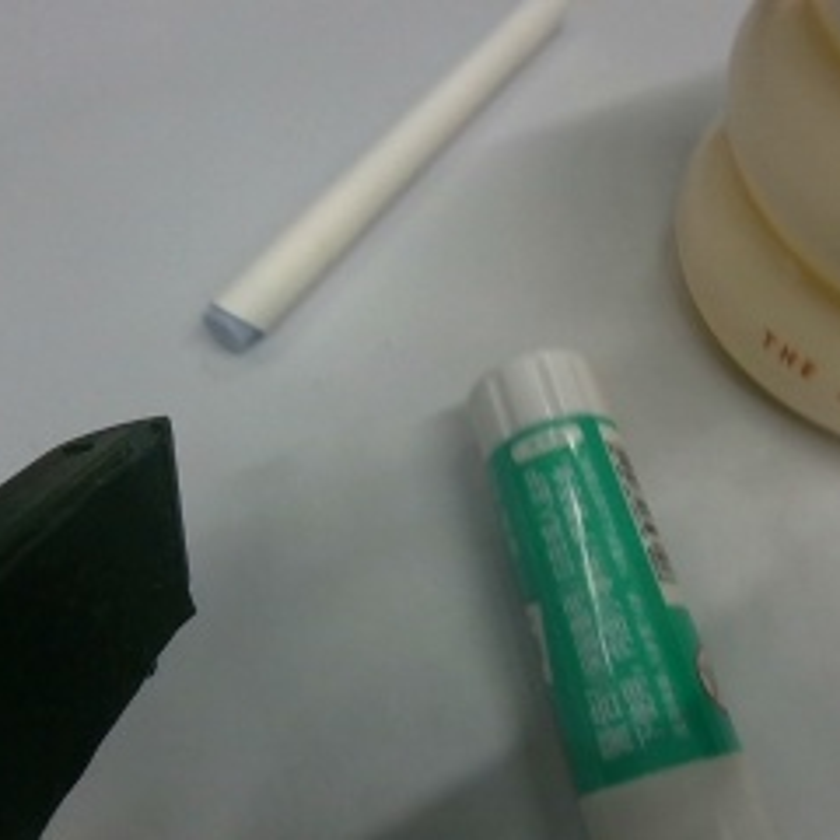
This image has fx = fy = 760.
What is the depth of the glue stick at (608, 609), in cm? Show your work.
Actual span ≈ 2.3 cm
Endpoints: (535, 634), (678, 586)
Apparent span = sqrt((678 - 535)^2 + (634 - 586)^2) = 151 px
Depth = focal length * actual span / apparent span = 760 * 2.3 / 151 = 11.6 cm
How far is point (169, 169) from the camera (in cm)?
18.9
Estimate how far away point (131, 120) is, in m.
0.20
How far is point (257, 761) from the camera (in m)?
0.12
